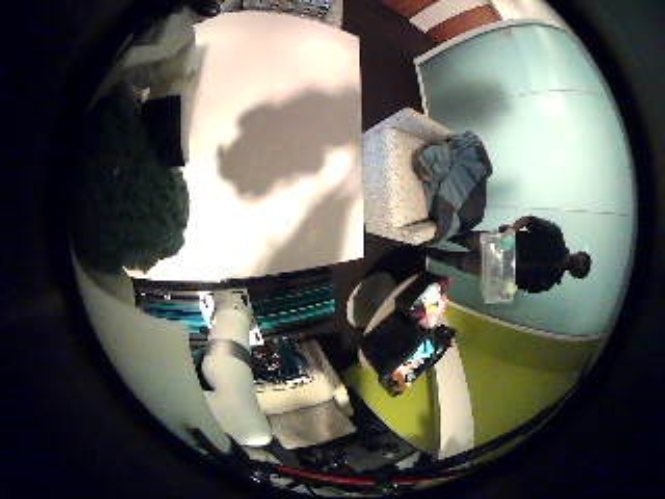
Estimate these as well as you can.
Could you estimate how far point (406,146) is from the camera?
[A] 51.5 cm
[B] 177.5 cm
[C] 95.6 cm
C
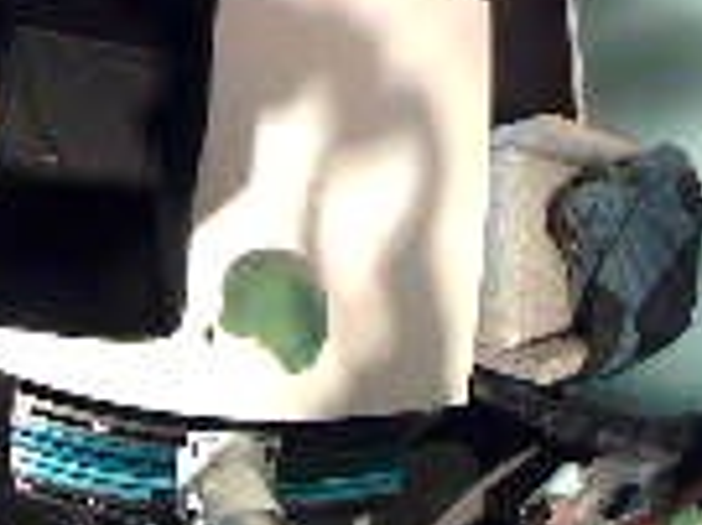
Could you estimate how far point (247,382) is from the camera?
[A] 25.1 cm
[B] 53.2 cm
B
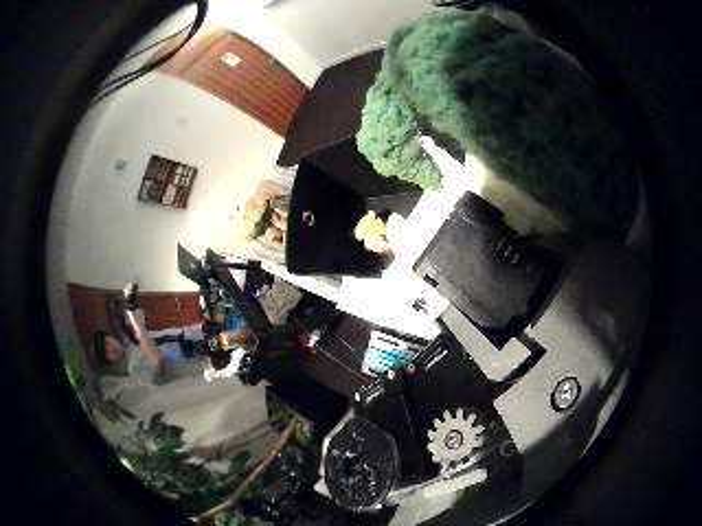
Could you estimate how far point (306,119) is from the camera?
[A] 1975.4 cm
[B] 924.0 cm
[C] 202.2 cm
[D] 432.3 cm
C
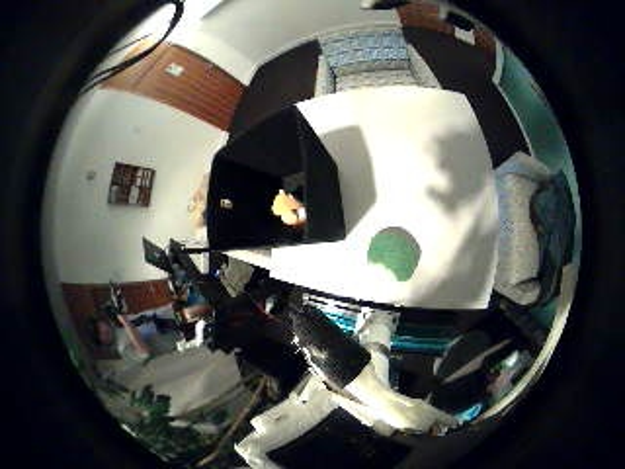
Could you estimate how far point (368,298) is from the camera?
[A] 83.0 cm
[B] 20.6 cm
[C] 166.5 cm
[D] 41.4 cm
D
